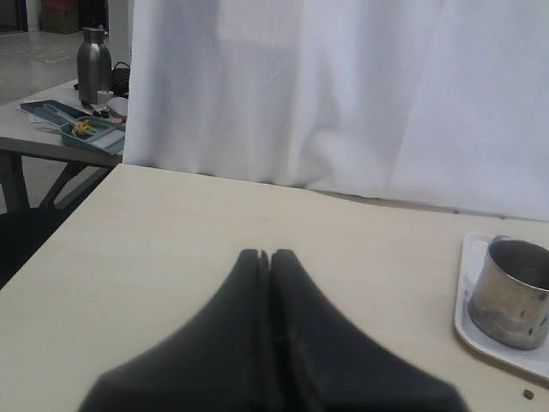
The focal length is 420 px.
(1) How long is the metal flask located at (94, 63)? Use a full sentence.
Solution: End to end, the metal flask located at (94, 63) spans about 172 millimetres.
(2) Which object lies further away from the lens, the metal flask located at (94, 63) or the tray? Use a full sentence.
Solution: For the metal flask located at (94, 63) versus the tray, the deeper object is the metal flask.
